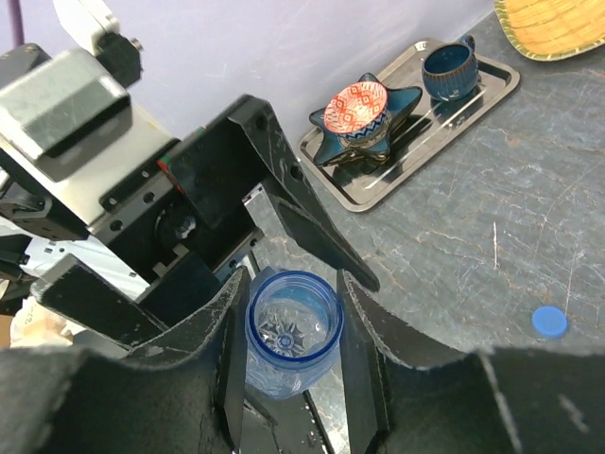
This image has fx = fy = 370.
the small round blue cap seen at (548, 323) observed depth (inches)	15.4
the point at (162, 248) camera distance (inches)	7.8
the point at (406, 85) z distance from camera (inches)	27.5
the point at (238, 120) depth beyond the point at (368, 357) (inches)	4.2
